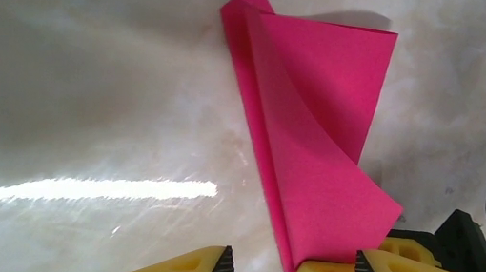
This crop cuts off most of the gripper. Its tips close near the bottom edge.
(1) Lateral offset, tool tip to the paper at pixel column 317, row 137, in mm? Roughly is fine. Just the number. Count left as positive.
Solution: -8
(2) How far does the hand have to reach forward to get level with the paper at pixel column 317, row 137, in mm? Roughly is fine. Just the number.
Solution: 51
(3) In the gripper's camera frame: up or down to point at the paper at pixel column 317, row 137?
Solution: up
